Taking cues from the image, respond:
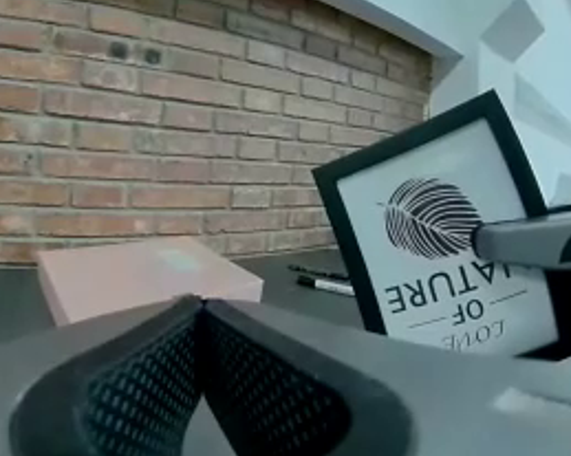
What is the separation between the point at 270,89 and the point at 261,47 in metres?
0.103

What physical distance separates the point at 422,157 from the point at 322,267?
613 millimetres

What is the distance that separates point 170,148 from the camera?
2.079ft

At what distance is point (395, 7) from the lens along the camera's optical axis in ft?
2.544

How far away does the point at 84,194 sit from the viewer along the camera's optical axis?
550mm

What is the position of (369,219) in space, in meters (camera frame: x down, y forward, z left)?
(-0.006, 0.264, -0.064)

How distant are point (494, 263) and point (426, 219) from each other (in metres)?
0.059

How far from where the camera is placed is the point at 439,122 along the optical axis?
0.779 ft

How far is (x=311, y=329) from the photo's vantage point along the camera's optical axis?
92 millimetres

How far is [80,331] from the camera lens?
0.074 m

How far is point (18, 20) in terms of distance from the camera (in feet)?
1.229

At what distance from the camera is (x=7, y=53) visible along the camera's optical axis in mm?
383

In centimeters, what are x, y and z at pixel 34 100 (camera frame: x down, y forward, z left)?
(-20.8, 44.0, 43.3)

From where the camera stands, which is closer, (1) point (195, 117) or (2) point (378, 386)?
(2) point (378, 386)

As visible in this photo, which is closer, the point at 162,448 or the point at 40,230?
the point at 162,448

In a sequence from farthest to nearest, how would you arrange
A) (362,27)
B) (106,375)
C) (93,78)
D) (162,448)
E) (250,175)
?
1. (362,27)
2. (250,175)
3. (93,78)
4. (162,448)
5. (106,375)

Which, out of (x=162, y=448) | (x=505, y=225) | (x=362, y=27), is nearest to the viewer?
(x=162, y=448)

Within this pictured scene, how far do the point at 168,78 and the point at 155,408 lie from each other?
2.110 feet

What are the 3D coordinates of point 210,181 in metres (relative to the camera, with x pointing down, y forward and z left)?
(-0.099, 0.714, 0.162)

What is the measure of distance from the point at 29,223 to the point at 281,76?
64.8 cm

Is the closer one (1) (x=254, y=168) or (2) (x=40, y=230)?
(2) (x=40, y=230)

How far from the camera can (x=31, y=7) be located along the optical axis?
380 millimetres

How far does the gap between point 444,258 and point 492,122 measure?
0.103 meters
